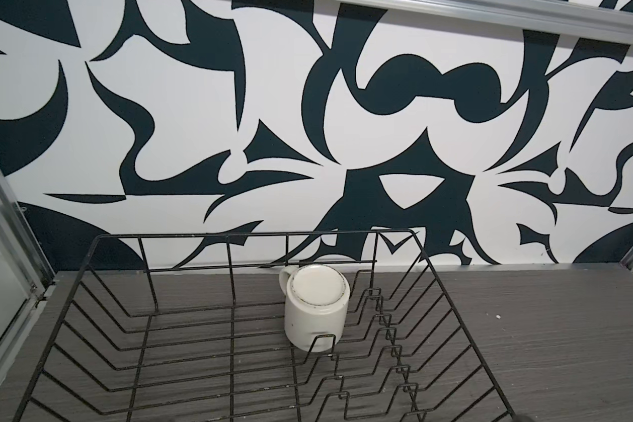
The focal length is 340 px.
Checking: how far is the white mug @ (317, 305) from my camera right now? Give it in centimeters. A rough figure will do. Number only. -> 41
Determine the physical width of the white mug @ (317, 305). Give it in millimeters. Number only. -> 80
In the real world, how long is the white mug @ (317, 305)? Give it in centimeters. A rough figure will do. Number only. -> 11
